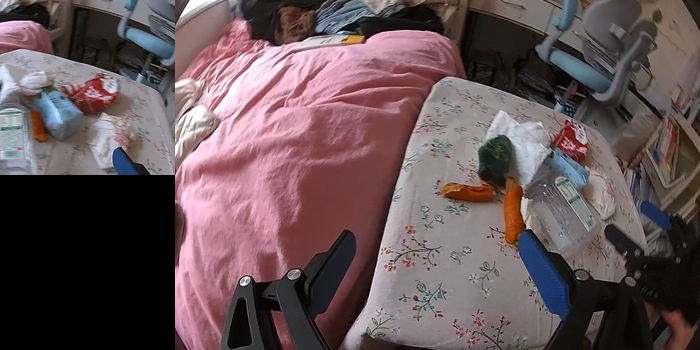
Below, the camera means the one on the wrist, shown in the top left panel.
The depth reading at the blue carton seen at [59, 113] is 20 cm.
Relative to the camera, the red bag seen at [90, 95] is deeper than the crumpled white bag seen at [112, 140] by 10 cm.
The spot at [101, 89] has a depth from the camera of 32 cm.
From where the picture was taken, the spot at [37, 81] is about 24 cm away.
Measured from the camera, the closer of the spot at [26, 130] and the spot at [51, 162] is the spot at [26, 130].
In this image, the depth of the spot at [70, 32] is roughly 114 cm.
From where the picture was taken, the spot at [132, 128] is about 24 cm away.
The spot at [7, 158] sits 11 cm from the camera.
